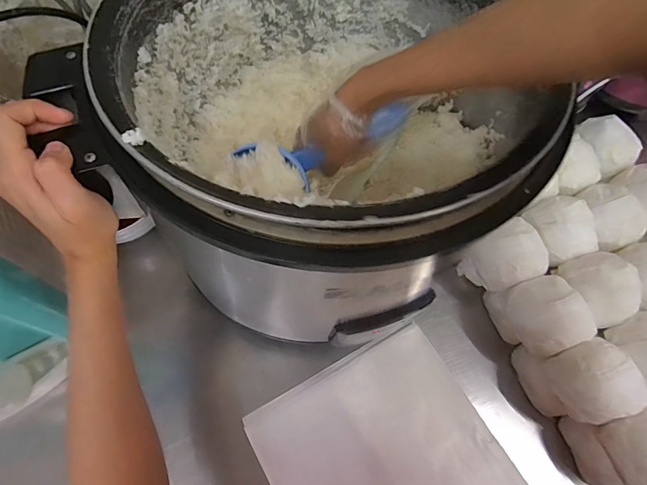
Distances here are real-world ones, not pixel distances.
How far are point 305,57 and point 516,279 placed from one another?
0.382 meters

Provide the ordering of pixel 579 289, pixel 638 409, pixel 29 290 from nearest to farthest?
pixel 29 290, pixel 638 409, pixel 579 289

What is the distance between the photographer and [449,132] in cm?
39.7

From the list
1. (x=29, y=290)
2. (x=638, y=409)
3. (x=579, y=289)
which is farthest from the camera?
(x=579, y=289)

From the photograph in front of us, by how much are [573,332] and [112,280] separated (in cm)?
46.5

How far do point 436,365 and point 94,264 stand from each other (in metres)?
0.408

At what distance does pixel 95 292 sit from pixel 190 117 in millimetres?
262

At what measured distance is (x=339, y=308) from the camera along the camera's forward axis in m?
0.475

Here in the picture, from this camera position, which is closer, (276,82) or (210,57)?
(210,57)

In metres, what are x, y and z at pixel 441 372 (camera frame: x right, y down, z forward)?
(0.147, 0.164, 0.489)

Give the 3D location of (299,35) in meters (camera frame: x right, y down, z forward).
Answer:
(-0.030, -0.254, 0.466)

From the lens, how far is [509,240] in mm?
475

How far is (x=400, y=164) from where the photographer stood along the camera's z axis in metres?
0.400

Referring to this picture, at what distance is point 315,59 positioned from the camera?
488 mm

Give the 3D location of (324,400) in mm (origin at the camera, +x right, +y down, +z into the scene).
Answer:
(0, 188, 453)

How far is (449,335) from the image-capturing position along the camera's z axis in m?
0.529

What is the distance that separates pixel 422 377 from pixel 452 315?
0.099 metres

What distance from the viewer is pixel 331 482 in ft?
1.381

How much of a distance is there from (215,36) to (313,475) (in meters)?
0.495

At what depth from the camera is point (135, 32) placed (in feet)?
1.018

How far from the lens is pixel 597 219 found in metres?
0.514
